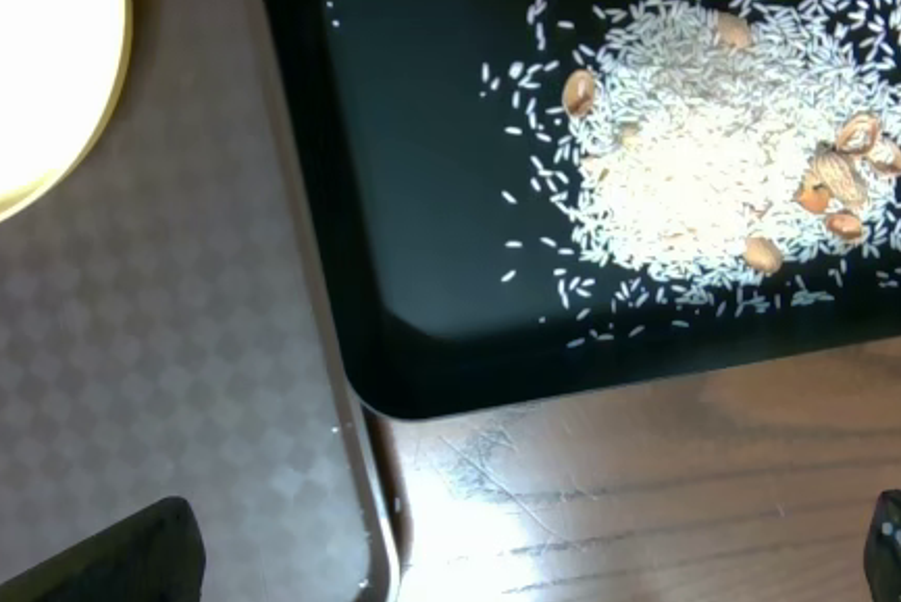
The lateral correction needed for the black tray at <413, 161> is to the left.
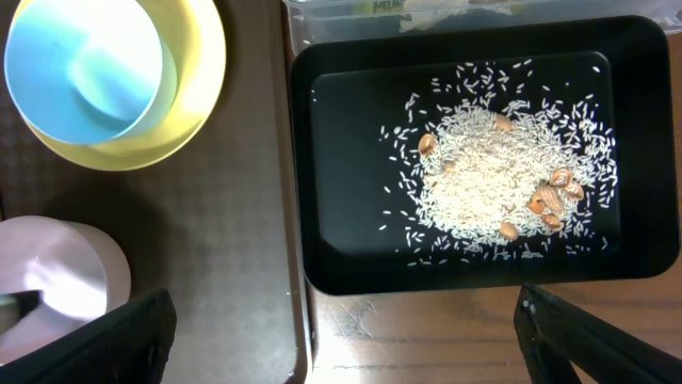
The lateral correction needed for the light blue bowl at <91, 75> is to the left.
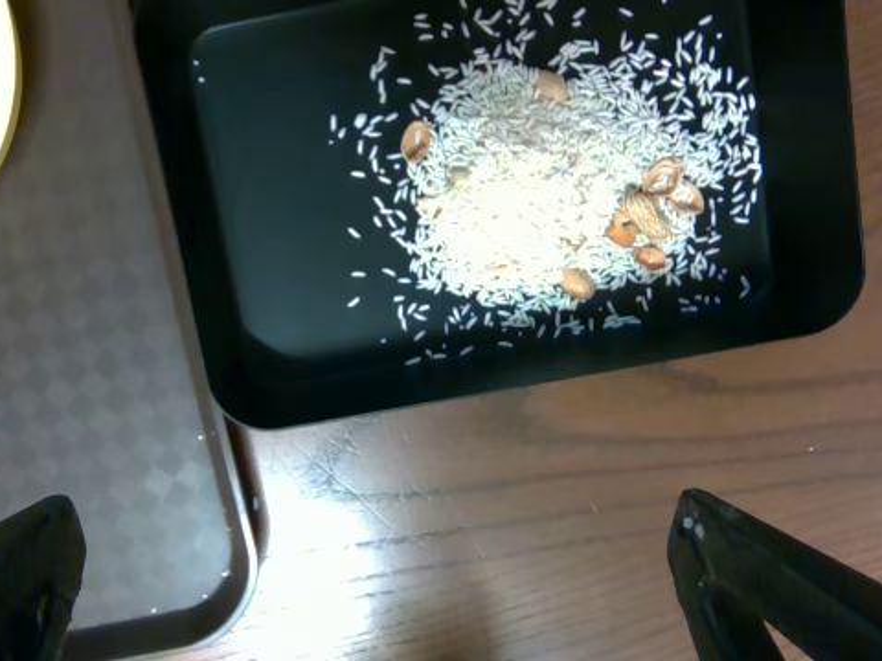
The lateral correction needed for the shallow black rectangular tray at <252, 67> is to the left.
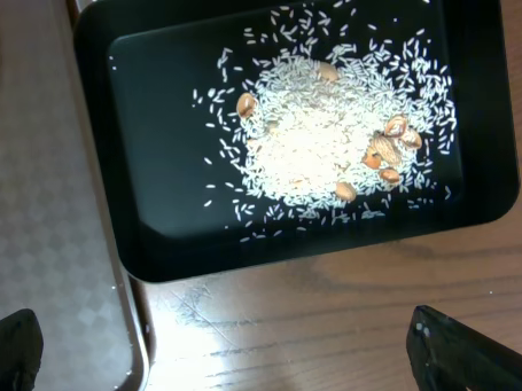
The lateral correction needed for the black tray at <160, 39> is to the left.
